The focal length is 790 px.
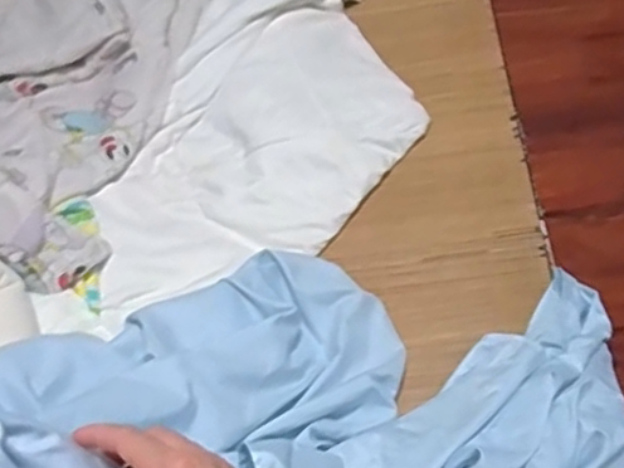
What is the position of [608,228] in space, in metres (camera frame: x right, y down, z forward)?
(0.586, -0.013, 1.516)

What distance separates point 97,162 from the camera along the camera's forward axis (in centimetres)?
111.8

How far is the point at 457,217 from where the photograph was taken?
1083mm

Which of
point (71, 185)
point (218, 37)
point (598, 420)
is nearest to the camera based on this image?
point (598, 420)

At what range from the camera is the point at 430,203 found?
1.103m

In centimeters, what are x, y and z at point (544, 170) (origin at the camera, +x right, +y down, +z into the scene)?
(46.7, -12.8, 157.0)

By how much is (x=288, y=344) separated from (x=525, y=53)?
3.365ft

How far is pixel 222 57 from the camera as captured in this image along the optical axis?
1.204 m

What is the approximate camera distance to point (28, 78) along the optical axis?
120.8cm

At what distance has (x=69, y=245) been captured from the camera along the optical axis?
1011 mm

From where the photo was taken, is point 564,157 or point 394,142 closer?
point 394,142

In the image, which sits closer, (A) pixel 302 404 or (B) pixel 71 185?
(A) pixel 302 404

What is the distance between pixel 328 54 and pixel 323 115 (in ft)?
0.379

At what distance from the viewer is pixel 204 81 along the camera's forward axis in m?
1.199

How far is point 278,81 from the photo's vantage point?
1.152 meters

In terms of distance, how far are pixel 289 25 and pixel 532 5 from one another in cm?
78.2

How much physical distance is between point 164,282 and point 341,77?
1.287 feet

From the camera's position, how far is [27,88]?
1.211 metres

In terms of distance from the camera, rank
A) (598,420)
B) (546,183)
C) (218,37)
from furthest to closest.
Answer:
(546,183)
(218,37)
(598,420)

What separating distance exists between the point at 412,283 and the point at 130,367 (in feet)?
1.284

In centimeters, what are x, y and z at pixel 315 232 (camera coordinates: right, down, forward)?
(0.6, -0.1, 109.2)

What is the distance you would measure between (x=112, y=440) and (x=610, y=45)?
1.592 meters

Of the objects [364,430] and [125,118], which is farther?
[125,118]
